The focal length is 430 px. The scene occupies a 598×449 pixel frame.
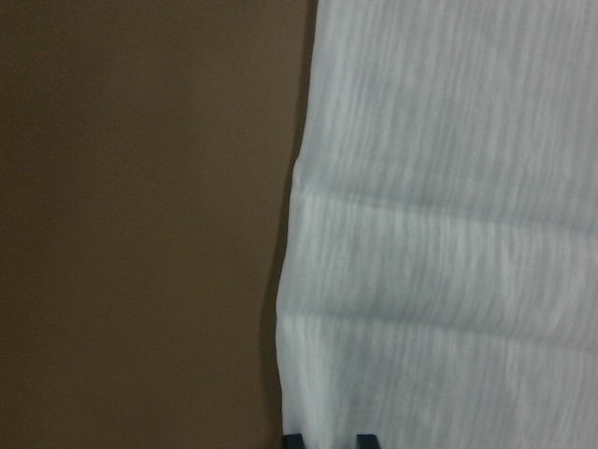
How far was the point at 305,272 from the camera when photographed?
0.512ft

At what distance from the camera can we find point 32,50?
158 millimetres

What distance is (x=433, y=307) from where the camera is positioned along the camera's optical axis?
0.156 m

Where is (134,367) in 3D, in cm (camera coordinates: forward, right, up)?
(15.9, -6.0, -5.1)

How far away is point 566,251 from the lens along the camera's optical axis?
159mm

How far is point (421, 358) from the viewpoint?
0.516 ft

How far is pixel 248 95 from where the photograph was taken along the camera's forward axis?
6.24 inches

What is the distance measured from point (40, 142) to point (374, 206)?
12.4 cm

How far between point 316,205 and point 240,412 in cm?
8.1

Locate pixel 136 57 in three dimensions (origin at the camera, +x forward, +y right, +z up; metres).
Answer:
(0.158, -0.059, 0.062)

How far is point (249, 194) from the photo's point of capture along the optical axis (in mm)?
159

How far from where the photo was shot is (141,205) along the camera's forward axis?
0.158 meters

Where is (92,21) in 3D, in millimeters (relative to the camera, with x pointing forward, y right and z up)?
(158, -75, 75)

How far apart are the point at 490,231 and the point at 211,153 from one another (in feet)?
0.345

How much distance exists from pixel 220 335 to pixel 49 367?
0.210 feet

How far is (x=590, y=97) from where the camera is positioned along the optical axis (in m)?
0.159

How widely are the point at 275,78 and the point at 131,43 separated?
5.4 centimetres

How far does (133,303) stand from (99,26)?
10.2cm
